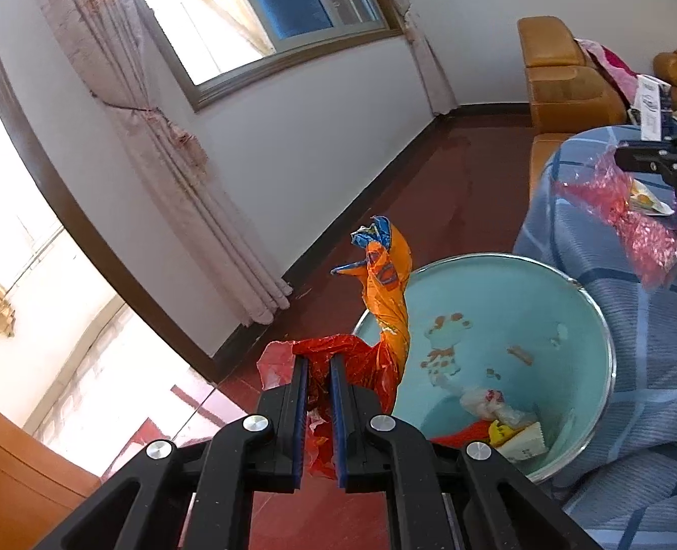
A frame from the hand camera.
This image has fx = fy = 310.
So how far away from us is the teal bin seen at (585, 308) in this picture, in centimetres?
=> 20.2 centimetres
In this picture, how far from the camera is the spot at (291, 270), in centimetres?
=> 135.4 centimetres
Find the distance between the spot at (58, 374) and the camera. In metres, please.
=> 1.686 metres
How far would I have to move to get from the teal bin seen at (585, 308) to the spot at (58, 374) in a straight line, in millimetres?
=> 3010 millimetres
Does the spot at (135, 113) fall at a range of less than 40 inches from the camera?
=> yep
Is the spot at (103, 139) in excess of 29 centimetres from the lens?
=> yep
